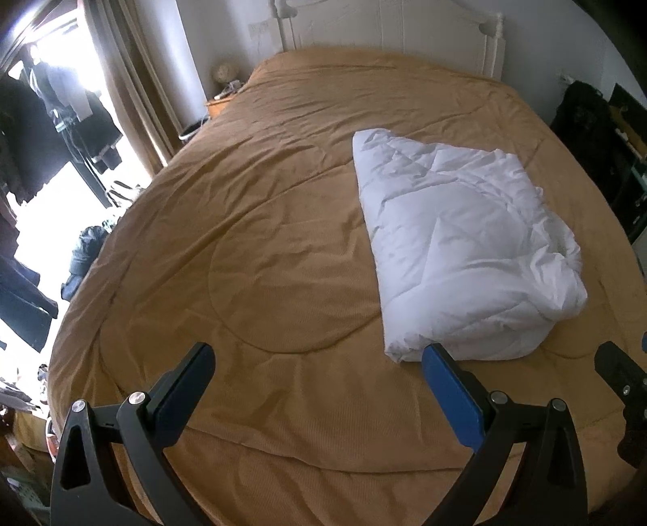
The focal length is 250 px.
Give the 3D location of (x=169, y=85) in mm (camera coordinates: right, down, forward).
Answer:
(-1032, -1292, 1121)

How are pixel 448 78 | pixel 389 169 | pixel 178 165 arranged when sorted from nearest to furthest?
pixel 389 169 < pixel 178 165 < pixel 448 78

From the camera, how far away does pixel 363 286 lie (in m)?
0.319

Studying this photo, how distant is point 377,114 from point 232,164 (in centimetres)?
42.5

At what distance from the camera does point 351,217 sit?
0.386 m

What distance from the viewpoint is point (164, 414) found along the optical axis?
0.200ft

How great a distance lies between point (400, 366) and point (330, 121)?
0.611 m

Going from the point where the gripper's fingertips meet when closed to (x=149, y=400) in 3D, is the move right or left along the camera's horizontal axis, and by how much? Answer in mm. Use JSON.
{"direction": "left", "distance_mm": 58}

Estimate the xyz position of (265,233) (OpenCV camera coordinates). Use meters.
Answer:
(-0.084, -0.061, 0.391)

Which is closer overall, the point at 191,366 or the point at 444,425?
the point at 191,366

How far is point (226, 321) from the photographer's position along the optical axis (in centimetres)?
31.8

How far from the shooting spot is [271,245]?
37.7cm

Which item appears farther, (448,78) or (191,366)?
(448,78)

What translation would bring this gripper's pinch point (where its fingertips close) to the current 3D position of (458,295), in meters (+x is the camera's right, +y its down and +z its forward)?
(0.128, -0.013, 0.069)

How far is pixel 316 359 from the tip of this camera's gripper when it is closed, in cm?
16.4

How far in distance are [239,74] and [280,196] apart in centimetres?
158.7

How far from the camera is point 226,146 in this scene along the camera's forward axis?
1.856 feet

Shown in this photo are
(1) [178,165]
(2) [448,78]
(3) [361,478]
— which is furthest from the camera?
(2) [448,78]

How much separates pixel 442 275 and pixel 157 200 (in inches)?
23.06

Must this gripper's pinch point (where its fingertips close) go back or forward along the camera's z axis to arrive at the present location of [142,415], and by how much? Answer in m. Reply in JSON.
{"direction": "back", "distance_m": 0.076}

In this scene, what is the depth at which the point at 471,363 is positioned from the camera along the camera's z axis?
0.816 ft

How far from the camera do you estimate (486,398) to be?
6.1 centimetres

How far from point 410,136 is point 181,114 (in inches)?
66.42

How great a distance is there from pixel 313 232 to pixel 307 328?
0.489 feet

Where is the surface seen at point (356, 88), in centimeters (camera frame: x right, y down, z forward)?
(14.1, -67.7, 72.6)

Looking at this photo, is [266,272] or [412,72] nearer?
[266,272]

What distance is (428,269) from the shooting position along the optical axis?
0.738ft
